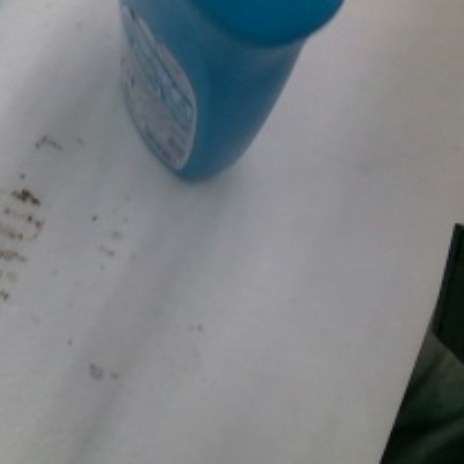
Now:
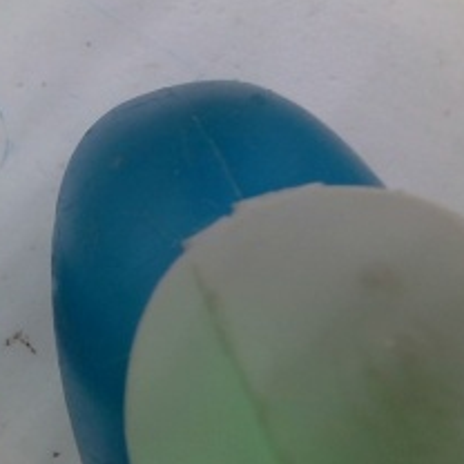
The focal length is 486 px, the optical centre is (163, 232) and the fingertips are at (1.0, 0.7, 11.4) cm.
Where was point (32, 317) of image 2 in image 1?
[53, 124]
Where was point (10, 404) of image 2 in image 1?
[50, 190]
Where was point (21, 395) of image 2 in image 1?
[57, 182]
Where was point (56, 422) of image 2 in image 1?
[90, 195]
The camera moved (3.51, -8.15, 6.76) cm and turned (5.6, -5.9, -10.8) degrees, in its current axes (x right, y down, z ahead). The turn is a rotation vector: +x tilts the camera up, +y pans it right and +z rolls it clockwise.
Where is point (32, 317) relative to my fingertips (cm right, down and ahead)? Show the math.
In image 1: (53, 124)
Lens distortion: small
Corrected for the turn = (53, 124) rotated by (-5.6, 5.9, 10.8) degrees = (123, 161)
Disparity in y = 161 - 317 = -156 px
Pixels from centre = 161 - 232 = -71 px
Depth = (focal length * move down - pixels from centre * move ahead) / disparity = (486 * (-8.15) - (-71) * 6.76) / (-156) = (-3960.9 - (-479.96)) / (-156) = -3480.94 / (-156) = 22.3 cm
Right of the camera = (x - centre x) * depth / focal length = (32 - 163) * 22.3 / 486 = -6.0 cm
Down from the camera = (y - centre y) * depth / focal length = (317 - 232) * 22.3 / 486 = 3.9 cm
Offset = (right, down, depth) - fingertips = (-6.0, 3.9, 22.3) - (1.0, 0.7, 11.4) = (-7.0, 3.2, 10.9) cm
Between the fingers? no
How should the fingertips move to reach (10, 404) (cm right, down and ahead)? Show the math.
In image 1: (50, 190)
Lens distortion: small
Corrected for the turn = (50, 190) rotated by (-5.6, 5.9, 10.8) degrees = (107, 222)
Disparity in y = 222 - 404 = -182 px
Pixels from centre = 222 - 232 = -10 px
Depth = (focal length * move down - pixels from centre * move ahead) / disparity = (486 * (-8.15) - (-10) * 6.76) / (-182) = (-3960.9 - (-67.6)) / (-182) = -3893.3 / (-182) = 21.4 cm
Right of the camera = (x - centre x) * depth / focal length = (10 - 163) * 21.4 / 486 = -6.7 cm
Down from the camera = (y - centre y) * depth / focal length = (404 - 232) * 21.4 / 486 = 7.6 cm
Offset = (right, down, depth) - fingertips = (-6.7, 7.6, 21.4) - (1.0, 0.7, 11.4) = (-7.7, 6.9, 10.0) cm
Between the fingers? no
